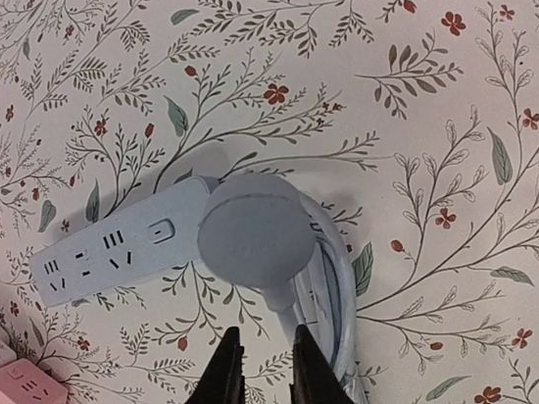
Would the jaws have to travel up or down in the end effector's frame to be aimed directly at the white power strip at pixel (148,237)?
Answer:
Down.
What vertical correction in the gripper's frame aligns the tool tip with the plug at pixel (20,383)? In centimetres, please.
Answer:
Down 16.3 centimetres.
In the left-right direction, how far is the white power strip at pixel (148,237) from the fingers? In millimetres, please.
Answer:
Left 68 millimetres.
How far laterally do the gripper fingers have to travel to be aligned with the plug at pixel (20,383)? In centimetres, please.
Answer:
Left 20.9 centimetres.
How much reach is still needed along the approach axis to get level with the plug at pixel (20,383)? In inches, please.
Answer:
1.4 inches.
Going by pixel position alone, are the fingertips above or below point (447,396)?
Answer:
Above.
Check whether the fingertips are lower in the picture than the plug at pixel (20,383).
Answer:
No.
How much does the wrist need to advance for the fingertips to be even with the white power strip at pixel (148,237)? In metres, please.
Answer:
0.091 metres.
